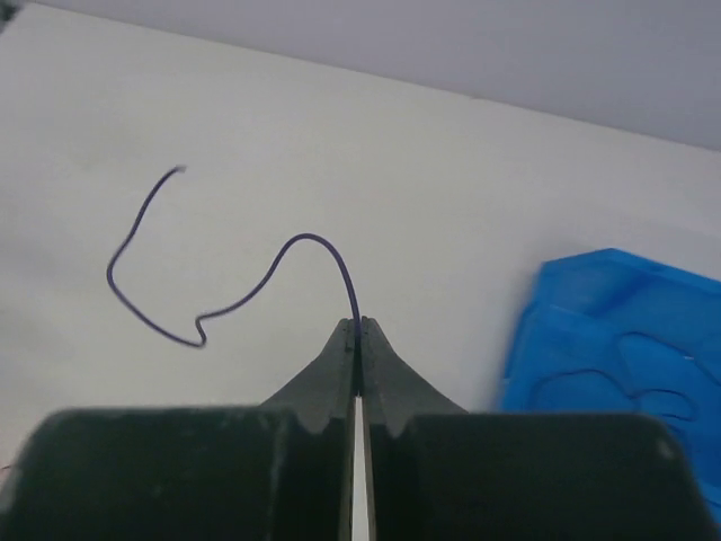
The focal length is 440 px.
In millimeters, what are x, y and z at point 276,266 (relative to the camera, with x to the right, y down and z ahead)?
(-90, -11, 466)

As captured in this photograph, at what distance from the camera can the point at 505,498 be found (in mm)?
30

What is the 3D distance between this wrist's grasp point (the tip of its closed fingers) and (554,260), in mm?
285

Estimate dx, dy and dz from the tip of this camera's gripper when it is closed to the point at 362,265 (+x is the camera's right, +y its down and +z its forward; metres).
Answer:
(0.002, -0.029, 0.310)

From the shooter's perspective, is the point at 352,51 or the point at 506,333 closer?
the point at 506,333

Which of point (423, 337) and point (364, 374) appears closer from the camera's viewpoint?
point (364, 374)

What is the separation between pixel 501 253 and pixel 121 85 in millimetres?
539

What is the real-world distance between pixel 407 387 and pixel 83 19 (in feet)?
2.63

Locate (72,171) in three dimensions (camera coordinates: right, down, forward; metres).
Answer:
(-0.354, -0.128, 0.532)

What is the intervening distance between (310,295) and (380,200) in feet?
0.44

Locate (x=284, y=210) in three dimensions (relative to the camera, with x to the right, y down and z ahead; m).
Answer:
(-0.086, -0.074, 0.491)

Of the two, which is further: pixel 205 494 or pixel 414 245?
pixel 414 245

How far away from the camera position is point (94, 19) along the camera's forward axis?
0.64m

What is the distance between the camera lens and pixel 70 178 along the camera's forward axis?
528mm

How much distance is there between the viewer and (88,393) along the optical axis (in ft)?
1.40

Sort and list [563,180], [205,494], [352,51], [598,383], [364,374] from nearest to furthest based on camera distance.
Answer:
[205,494] → [364,374] → [598,383] → [563,180] → [352,51]

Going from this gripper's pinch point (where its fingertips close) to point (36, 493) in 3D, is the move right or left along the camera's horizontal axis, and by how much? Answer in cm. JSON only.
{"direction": "left", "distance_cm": 2.1}

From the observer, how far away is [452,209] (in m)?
0.48

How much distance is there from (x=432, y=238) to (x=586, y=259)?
0.525 ft

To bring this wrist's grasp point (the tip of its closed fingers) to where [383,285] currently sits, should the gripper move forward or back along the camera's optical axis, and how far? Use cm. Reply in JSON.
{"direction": "forward", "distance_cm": 29.9}

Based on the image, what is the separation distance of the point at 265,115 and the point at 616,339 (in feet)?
1.52

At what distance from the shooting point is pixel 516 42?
0.46 m

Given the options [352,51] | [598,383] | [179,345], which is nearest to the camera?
[598,383]

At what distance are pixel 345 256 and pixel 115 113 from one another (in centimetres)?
37.1

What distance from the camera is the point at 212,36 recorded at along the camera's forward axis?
1.986 ft

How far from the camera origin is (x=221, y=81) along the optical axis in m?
0.57

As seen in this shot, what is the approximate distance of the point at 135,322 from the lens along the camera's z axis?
0.45m
